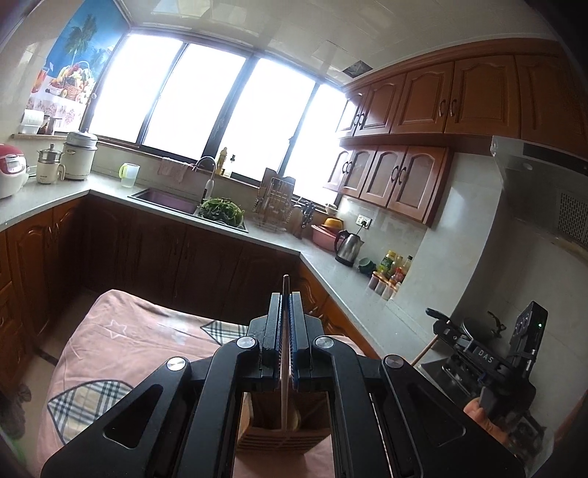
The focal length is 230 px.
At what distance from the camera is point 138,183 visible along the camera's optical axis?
1.523 metres

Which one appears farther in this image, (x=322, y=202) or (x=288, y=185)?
(x=322, y=202)

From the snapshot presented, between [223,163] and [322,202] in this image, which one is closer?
[223,163]

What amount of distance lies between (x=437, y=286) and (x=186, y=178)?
1.794 m

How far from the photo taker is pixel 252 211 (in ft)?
5.887

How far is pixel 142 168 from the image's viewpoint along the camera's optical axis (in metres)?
1.508

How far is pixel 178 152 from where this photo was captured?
1.740m

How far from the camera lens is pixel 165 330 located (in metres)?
0.475

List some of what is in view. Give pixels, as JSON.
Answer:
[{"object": "thin metal utensil handle", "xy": [284, 382]}, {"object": "wooden utensil holder", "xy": [283, 436]}]

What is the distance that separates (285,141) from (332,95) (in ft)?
2.389

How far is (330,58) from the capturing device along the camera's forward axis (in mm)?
1374

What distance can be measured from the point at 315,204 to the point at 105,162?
2004 mm

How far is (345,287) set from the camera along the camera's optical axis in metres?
1.127

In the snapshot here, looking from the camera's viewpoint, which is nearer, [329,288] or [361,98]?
[329,288]

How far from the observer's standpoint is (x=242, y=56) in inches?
61.59

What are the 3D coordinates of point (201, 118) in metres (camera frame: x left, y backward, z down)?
(0.722, -1.701, -1.085)

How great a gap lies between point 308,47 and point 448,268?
1.828 meters

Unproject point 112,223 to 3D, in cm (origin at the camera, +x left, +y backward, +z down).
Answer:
(103.0, -108.8, -10.8)
